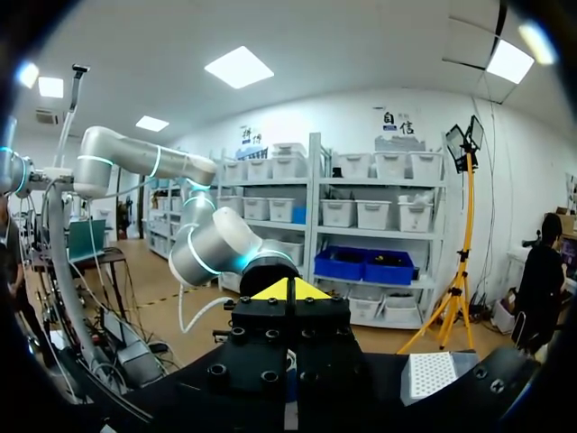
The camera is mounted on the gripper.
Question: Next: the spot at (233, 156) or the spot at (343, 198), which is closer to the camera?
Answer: spot at (343, 198)

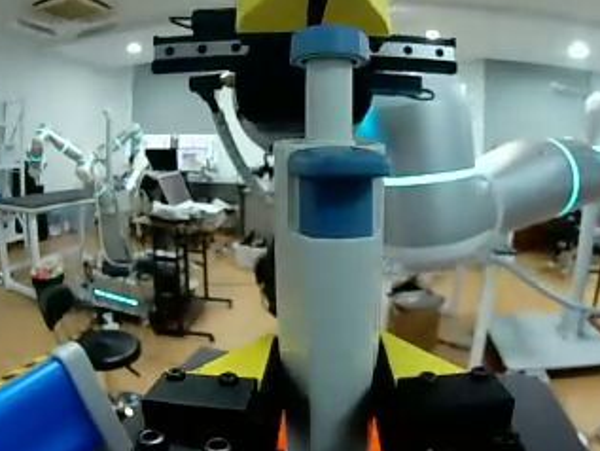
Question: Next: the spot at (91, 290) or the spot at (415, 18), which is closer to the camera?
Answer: spot at (91, 290)

